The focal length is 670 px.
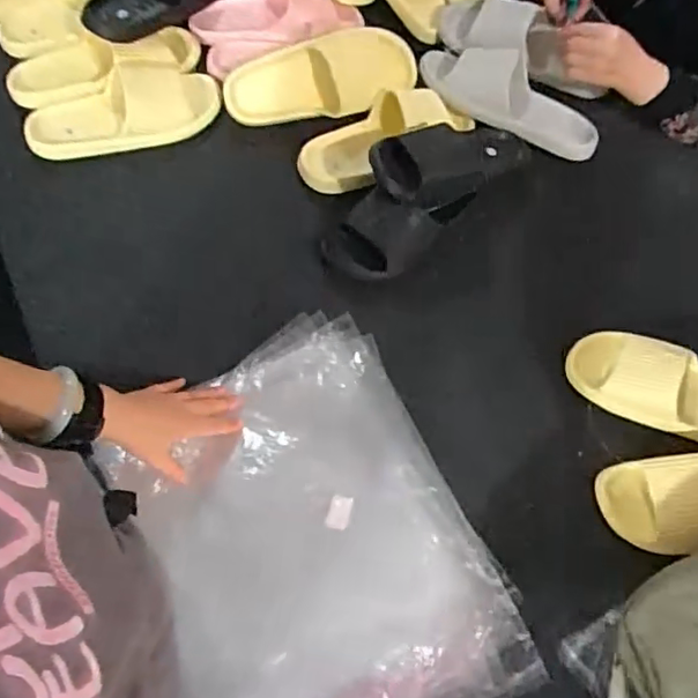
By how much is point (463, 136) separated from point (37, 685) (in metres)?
0.812

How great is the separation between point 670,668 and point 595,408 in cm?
33.6

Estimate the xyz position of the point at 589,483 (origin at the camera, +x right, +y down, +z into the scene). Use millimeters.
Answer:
(278, 155, 769)

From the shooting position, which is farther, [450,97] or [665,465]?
[450,97]

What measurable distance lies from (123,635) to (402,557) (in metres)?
0.328

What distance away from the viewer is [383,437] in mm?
733

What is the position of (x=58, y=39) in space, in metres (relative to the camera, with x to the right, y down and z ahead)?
(-0.433, -0.460, 0.992)

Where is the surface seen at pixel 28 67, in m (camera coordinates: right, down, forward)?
(-0.465, -0.408, 0.966)

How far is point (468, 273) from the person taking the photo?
2.750 ft

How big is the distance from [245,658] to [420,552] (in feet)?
0.657

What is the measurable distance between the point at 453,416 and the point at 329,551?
238 mm

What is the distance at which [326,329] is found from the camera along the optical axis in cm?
77.2

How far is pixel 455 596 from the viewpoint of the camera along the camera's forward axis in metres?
0.669

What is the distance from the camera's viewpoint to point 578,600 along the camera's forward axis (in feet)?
2.272

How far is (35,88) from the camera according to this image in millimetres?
962

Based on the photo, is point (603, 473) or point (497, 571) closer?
point (497, 571)

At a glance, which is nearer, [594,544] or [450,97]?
[594,544]

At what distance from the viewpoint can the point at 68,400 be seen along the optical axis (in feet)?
1.946

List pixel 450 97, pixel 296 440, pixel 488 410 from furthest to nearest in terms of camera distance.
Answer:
1. pixel 450 97
2. pixel 488 410
3. pixel 296 440

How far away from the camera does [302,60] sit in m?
0.925

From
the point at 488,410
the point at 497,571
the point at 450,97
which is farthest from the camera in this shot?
the point at 450,97

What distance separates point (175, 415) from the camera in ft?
2.341

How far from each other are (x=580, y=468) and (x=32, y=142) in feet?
2.710
